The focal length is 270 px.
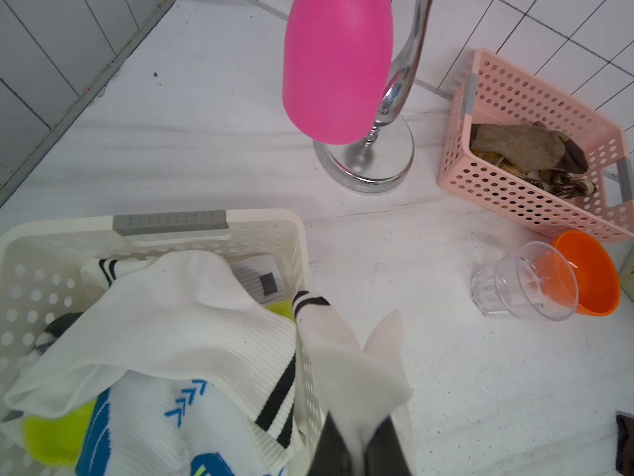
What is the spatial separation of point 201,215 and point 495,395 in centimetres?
37.4

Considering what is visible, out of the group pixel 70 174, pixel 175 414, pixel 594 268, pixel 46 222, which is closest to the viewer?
pixel 175 414

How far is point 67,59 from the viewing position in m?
0.35

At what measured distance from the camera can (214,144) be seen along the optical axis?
0.34 metres

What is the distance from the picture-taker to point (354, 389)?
0.07 m

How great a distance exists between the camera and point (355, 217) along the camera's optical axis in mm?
343

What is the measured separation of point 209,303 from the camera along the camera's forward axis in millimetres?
214

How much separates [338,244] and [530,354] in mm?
292

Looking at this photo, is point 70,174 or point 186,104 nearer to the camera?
point 70,174

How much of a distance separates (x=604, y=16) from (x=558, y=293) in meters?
0.37

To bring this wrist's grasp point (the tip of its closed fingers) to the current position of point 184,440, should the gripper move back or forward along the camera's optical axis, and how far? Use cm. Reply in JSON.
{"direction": "forward", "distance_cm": 8.5}

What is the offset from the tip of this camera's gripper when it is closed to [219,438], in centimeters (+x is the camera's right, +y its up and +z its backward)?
(-7.7, -7.6, -9.5)

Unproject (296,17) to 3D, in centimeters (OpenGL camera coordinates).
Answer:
(-1.1, 12.6, -16.7)

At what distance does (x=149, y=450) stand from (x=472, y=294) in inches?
13.83

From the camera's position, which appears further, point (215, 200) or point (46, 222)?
point (215, 200)

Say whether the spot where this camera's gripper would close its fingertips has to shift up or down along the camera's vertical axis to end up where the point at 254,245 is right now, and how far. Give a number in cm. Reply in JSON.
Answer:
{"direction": "up", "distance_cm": 4.4}

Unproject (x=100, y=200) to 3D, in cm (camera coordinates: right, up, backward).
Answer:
(-21.7, 3.6, -30.3)

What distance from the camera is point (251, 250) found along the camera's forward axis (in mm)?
288

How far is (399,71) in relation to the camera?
10.80 inches

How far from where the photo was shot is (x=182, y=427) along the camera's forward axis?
0.18m

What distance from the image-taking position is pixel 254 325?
0.22m

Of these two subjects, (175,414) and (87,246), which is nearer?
(175,414)

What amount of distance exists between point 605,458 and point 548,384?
0.11 metres

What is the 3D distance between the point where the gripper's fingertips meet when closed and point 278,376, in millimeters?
130

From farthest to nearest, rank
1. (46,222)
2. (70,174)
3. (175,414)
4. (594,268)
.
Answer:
1. (594,268)
2. (70,174)
3. (46,222)
4. (175,414)

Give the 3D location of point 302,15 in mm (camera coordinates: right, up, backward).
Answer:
(-7, 125, -163)

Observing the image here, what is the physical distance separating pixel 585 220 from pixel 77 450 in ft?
1.82
